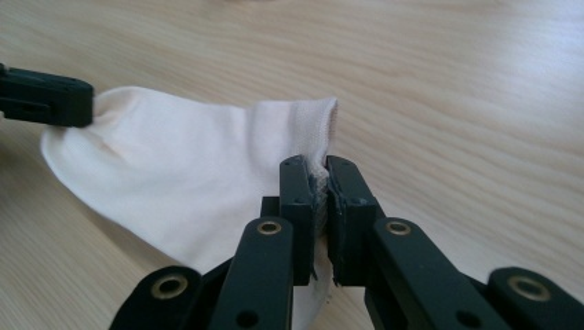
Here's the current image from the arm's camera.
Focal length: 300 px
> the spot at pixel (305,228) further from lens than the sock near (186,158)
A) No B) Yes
A
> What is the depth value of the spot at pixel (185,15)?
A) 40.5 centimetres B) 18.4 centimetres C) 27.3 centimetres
C
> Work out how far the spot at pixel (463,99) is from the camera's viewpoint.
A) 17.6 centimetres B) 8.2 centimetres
A
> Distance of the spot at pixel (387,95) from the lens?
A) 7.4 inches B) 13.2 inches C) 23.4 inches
A
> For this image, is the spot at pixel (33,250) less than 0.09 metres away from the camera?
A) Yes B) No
B
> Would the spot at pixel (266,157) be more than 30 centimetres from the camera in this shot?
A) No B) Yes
A
